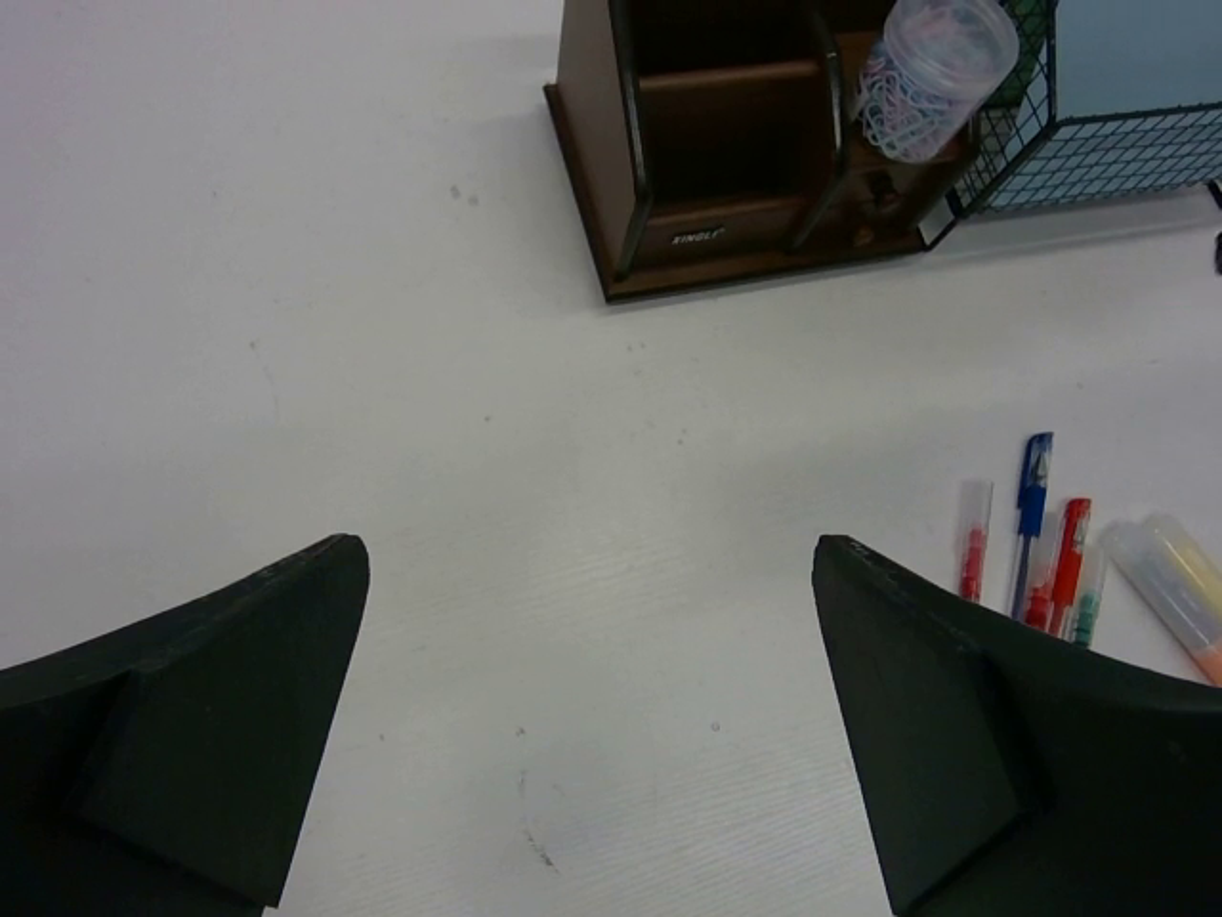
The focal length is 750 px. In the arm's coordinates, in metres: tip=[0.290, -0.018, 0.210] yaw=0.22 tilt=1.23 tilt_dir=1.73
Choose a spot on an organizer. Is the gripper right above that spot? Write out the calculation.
Organizer: pixel (713, 146)
Where the gripper would land: (534, 657)
Error right in the image ≈ 0.080 m
Error up in the image ≈ 0.248 m
Image right, in the arm's axes = (cos(yaw), sin(yaw)) = (cos(0.22), sin(0.22)) = (0.976, 0.218)
Image up, in the arm's axes = (-sin(yaw), cos(yaw)) = (-0.218, 0.976)
Move = error right * image right + error up * image up = 0.080 * (0.976, 0.218) + 0.248 * (-0.218, 0.976) = (0.024, 0.259) m
Goal = tip + move = (0.290, -0.018) + (0.024, 0.259) = (0.314, 0.241) m
Distance to move = sqrt(0.024^2 + 0.259^2) = 0.260 m
Lined up (within 0.02 m)? 0.260 >= 0.02, so no
